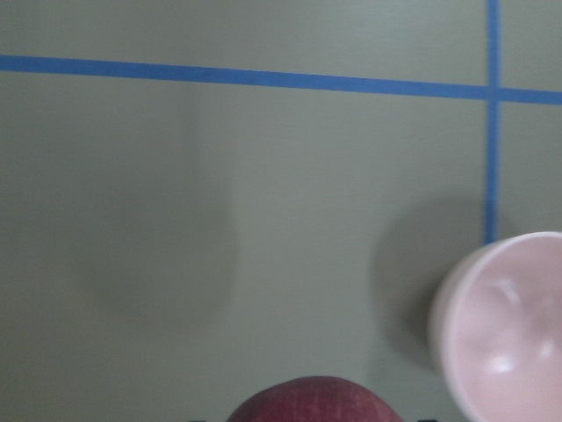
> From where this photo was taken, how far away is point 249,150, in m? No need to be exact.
about 0.27 m
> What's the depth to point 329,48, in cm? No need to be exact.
about 28 cm
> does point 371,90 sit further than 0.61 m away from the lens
no
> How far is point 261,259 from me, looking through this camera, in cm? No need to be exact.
about 27 cm
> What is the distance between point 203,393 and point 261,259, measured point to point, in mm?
about 95 mm
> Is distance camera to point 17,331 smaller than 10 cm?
no
